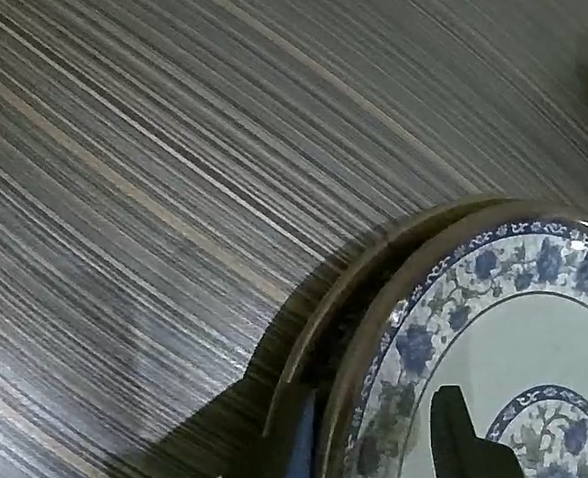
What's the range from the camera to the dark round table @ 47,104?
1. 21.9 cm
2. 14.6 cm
2
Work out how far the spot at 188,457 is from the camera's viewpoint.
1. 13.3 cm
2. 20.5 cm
1
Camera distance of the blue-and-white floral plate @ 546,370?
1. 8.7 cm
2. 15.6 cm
2
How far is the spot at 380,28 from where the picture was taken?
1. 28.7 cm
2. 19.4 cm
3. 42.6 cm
2
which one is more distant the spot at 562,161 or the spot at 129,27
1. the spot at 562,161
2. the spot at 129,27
1
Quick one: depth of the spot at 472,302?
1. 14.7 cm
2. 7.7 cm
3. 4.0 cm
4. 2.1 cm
1
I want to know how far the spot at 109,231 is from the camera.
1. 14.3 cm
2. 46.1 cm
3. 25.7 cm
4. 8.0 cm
1
